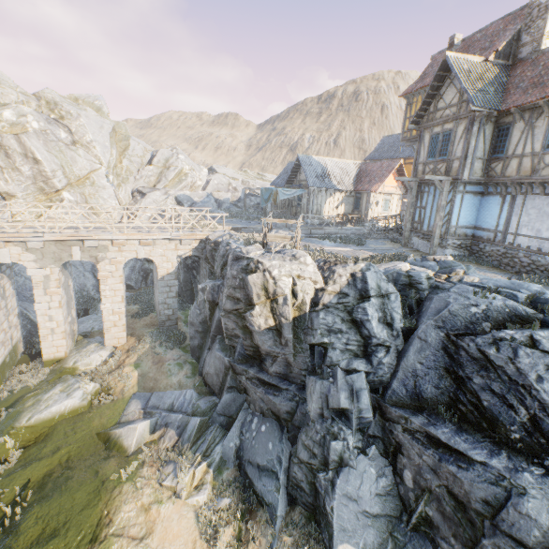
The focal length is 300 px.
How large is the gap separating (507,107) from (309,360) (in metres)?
13.8

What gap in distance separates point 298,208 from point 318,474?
2463cm

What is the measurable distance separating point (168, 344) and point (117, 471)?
7.39 m

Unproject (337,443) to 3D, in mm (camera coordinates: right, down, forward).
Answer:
(1964, 5238, 9528)

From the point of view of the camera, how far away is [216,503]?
10.2 m

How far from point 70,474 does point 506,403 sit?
1401 centimetres

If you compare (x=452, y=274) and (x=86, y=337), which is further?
(x=86, y=337)

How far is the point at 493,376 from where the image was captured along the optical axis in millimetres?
8323

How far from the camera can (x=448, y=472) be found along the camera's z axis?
7924mm

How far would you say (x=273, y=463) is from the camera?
10.7m

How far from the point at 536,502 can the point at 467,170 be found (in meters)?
13.0

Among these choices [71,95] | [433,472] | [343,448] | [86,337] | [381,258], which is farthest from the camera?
[71,95]

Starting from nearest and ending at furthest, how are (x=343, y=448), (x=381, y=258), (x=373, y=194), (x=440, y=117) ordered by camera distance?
(x=343, y=448), (x=381, y=258), (x=440, y=117), (x=373, y=194)

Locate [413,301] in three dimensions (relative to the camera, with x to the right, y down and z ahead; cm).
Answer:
(513, 97, 1115)

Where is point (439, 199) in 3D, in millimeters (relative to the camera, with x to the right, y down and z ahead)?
(8546, -3923, 15424)

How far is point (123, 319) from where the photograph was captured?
17.7 metres

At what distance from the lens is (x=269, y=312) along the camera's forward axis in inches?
455

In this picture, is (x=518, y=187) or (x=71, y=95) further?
(x=71, y=95)

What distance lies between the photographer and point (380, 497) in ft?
29.8

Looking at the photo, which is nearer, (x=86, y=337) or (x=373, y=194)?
(x=86, y=337)

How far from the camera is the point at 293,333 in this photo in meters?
11.2

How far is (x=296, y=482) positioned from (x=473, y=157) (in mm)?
15671

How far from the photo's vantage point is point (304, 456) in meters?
10.1
